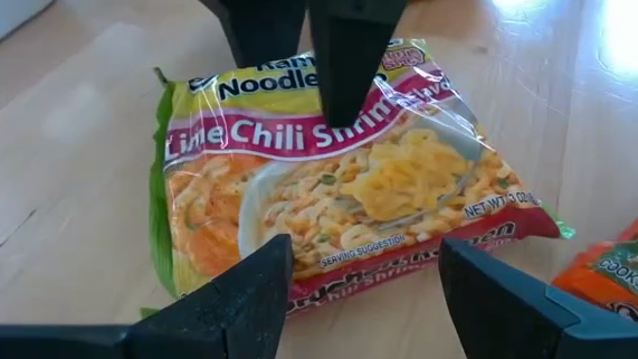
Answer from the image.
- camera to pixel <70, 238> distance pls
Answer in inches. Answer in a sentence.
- Pixel <70, 238> sits 5.7 inches from the camera.
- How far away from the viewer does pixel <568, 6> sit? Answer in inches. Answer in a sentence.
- In camera coordinates, pixel <568, 6> has a depth of 8.1 inches.
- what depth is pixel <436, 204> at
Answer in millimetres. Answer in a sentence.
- Measured from the camera, pixel <436, 204> is 115 millimetres away.
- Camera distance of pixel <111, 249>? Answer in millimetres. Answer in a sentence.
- Relative to the camera, pixel <111, 249> sits at a depth of 141 millimetres.
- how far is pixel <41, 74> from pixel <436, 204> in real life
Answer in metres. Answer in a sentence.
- Between pixel <436, 204> and pixel <41, 74>, the distance is 0.217 metres.
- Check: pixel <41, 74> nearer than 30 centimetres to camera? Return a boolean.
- True
